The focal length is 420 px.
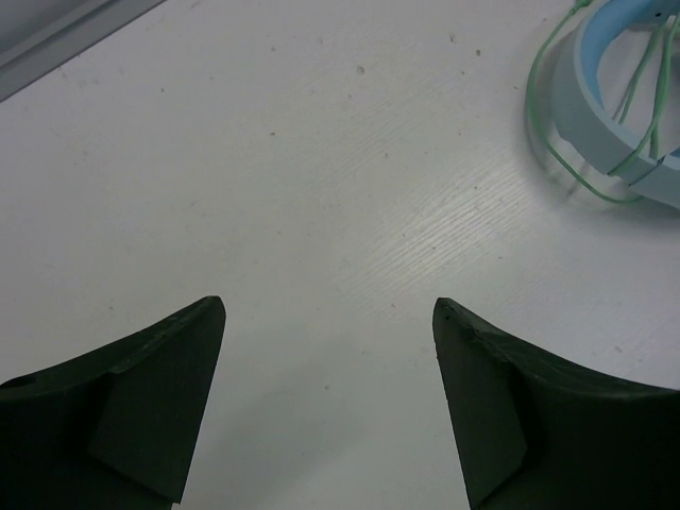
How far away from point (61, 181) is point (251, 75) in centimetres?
19.2

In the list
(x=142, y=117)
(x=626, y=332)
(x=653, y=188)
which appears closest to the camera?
(x=653, y=188)

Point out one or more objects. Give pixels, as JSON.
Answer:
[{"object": "green cable", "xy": [565, 164]}]

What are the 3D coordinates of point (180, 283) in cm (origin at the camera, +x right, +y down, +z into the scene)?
(-13.8, 1.9, 35.1)

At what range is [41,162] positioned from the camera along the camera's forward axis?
1.191ft

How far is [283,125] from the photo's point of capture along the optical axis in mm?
366

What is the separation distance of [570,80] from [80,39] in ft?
1.430

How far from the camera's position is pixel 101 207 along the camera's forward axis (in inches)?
14.10

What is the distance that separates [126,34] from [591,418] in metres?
0.457

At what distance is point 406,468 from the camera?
0.334 m

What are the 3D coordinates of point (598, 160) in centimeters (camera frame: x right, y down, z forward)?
(19.6, -7.6, 31.4)

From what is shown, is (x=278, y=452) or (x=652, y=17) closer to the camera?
(x=278, y=452)

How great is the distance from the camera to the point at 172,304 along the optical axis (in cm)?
34.9

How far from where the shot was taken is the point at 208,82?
0.371 m

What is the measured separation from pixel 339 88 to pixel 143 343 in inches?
12.75

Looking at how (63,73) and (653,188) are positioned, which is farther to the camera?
(63,73)

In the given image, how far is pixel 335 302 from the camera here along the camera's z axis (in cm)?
34.9

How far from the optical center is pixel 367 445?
33.6cm
